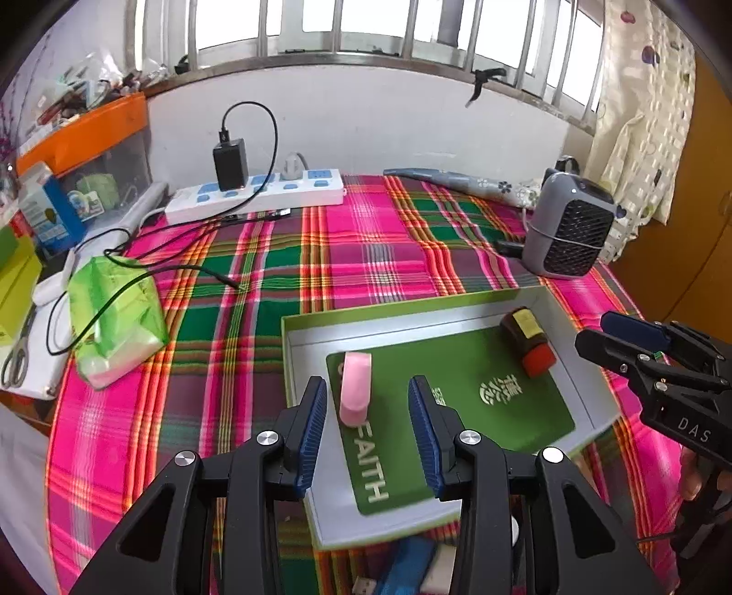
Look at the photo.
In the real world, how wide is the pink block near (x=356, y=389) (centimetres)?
About 1.8 cm, judging by the image.
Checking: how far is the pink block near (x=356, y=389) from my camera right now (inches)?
Estimated at 6.5 in.
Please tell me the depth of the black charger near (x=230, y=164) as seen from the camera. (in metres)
0.299 m, roughly.
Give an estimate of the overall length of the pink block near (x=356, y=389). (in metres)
Probably 0.050 m.
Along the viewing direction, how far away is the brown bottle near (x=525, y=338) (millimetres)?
198 mm, roughly.
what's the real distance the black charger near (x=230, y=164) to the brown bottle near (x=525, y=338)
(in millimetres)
About 381 mm, straight-line.
